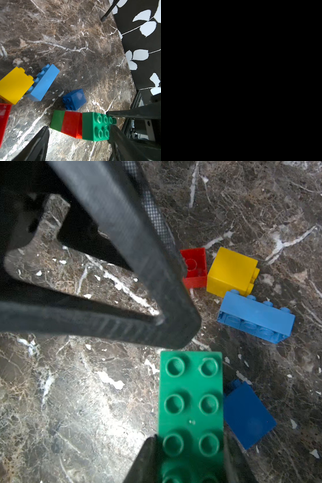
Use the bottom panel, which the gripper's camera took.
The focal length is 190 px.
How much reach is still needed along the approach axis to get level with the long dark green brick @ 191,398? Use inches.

0.3

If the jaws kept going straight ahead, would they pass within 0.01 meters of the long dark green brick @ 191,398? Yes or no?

no

